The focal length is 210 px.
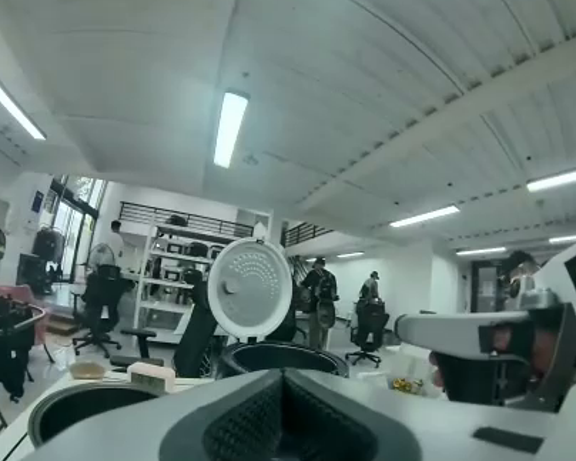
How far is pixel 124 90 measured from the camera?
5.660ft

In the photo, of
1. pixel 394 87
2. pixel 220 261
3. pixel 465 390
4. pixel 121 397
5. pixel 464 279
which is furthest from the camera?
pixel 464 279

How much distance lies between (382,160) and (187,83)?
2204 millimetres

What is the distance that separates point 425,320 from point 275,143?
2783 millimetres

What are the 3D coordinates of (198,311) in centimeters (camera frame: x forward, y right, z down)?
(124.1, -57.4, 50.9)

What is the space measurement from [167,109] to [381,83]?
2.102 metres

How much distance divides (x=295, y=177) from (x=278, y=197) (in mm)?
869

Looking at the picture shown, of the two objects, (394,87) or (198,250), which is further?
(198,250)

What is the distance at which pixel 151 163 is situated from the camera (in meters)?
3.119

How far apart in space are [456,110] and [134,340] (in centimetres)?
463.3

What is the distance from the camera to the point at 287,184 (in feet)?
12.110

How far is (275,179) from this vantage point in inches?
139.26

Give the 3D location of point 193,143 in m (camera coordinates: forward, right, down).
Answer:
(2.634, -1.213, -1.163)

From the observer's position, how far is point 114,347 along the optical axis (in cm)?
208.8

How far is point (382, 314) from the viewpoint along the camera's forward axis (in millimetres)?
3120

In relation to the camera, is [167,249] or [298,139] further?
[167,249]

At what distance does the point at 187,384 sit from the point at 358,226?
4932mm

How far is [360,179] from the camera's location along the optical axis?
289.2 cm

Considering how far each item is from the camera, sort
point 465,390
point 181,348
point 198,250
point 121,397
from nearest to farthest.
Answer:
point 465,390 < point 121,397 < point 181,348 < point 198,250

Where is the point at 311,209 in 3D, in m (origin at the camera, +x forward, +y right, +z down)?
(4.538, 0.492, -0.455)

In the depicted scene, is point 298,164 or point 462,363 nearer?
point 462,363

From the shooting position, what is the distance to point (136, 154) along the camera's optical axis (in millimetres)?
2869

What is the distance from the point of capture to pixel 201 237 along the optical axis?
10.824 ft
